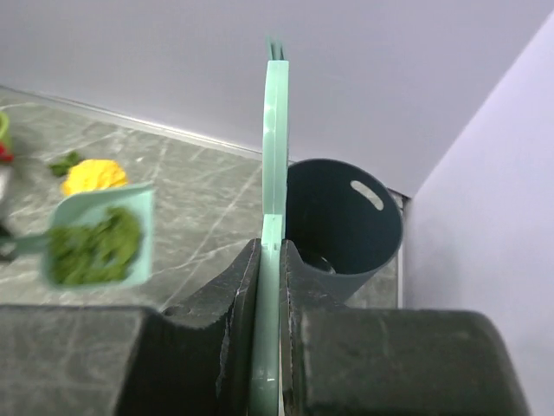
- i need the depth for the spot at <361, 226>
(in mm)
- 560 mm
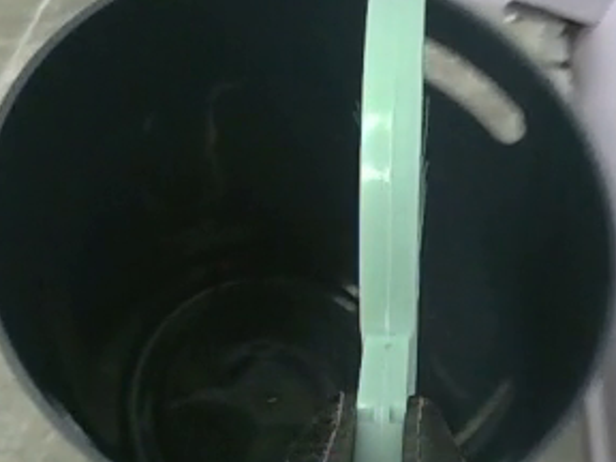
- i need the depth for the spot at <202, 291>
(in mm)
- 424 mm
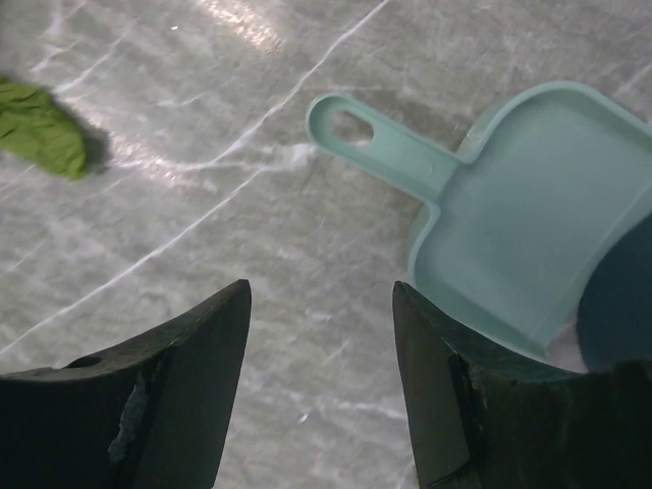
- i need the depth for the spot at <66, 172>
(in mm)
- 217 mm
